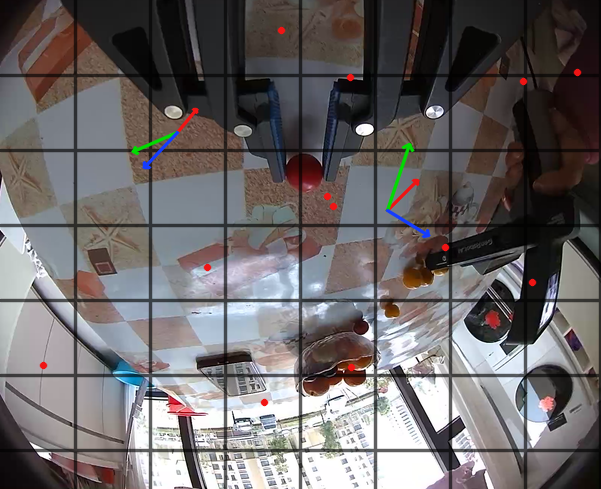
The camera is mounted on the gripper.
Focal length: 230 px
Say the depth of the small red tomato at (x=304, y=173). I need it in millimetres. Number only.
112

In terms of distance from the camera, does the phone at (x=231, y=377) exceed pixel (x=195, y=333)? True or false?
True.

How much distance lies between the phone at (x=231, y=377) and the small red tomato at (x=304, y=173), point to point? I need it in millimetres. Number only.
297

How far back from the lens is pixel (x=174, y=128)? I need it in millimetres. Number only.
95

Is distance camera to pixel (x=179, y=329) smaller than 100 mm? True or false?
False.

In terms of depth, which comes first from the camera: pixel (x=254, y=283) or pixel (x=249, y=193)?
pixel (x=249, y=193)

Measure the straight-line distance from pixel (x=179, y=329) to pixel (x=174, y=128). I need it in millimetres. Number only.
183

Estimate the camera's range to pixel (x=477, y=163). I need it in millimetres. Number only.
170

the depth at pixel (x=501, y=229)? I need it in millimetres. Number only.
124

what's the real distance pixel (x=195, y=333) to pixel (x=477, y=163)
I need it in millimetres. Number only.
330

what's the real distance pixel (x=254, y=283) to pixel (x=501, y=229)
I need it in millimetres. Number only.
199

